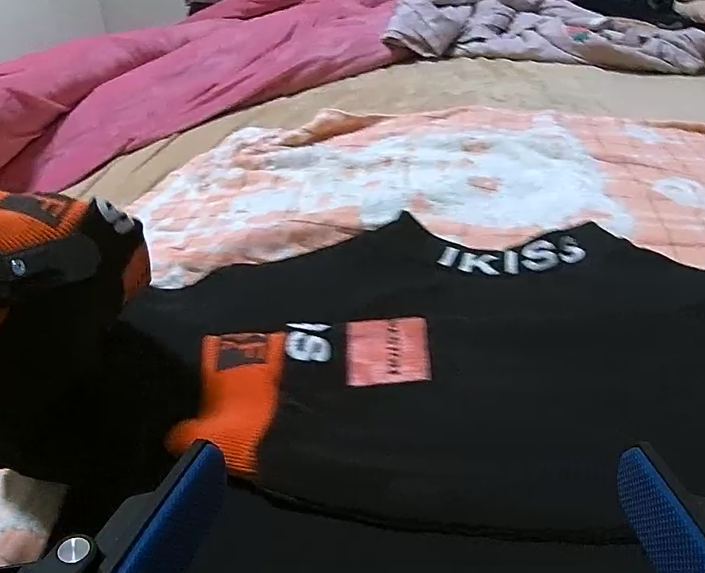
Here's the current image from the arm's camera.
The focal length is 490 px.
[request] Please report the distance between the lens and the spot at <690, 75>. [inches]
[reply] Roughly 27.9 inches.
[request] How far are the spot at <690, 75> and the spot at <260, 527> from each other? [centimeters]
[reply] Just about 99.8 centimeters.
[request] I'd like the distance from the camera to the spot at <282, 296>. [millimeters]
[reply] Looks like 309 millimeters.
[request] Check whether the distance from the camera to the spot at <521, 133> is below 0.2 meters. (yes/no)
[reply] no
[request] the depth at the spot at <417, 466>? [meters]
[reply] The spot at <417, 466> sits about 0.194 meters away.
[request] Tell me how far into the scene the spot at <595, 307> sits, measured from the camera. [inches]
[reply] Close to 10.1 inches.
